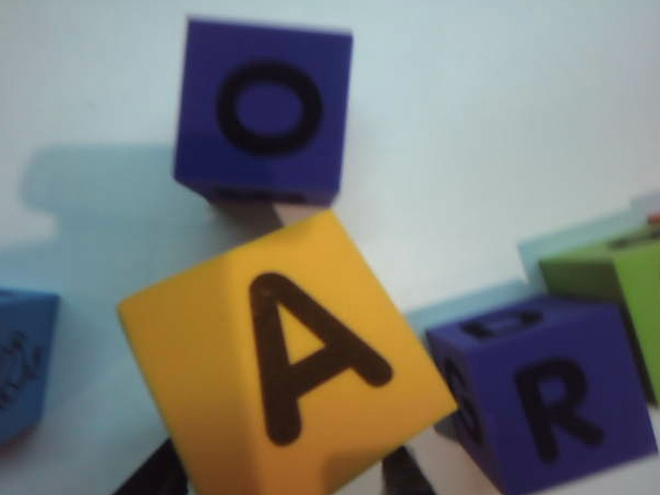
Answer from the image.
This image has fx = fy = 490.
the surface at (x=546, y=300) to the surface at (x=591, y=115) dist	81 millimeters
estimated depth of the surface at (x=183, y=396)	85 millimeters
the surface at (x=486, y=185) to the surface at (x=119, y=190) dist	148 millimeters
